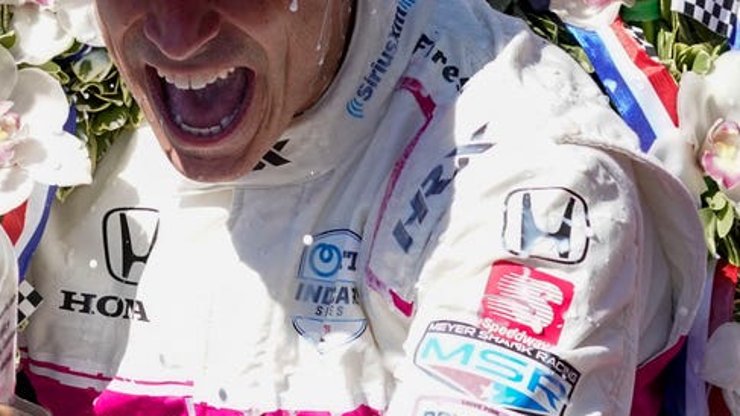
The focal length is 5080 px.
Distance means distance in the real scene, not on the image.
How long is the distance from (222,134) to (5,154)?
0.66 m

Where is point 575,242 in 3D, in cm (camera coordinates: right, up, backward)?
(21, -3, -510)

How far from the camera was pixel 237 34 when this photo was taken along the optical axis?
518 cm

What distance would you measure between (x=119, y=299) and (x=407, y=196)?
1.63 feet

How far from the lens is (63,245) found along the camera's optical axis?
19.4 ft

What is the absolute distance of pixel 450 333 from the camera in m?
5.10

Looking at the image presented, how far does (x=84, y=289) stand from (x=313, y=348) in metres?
0.37

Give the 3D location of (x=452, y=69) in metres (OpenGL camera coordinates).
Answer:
(0.09, 0.15, -5.60)

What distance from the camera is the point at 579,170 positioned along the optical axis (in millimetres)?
5204

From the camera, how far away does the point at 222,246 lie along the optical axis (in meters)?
5.68

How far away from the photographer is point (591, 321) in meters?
5.09

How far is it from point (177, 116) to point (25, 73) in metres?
0.83

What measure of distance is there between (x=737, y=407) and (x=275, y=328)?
0.65 metres

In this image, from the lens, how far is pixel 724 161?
599cm

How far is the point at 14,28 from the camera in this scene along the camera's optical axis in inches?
244

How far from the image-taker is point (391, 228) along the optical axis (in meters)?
5.46

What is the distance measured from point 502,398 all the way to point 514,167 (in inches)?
14.1

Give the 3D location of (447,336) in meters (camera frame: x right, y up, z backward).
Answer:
(0.08, -0.13, -5.10)
